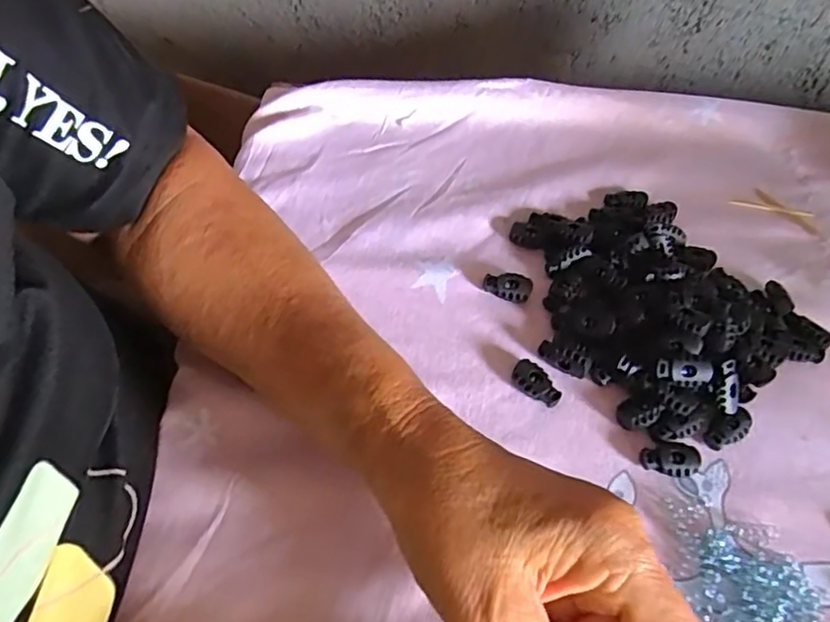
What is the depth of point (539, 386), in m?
0.328
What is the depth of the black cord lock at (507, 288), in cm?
36.7
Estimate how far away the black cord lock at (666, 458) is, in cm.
31.2
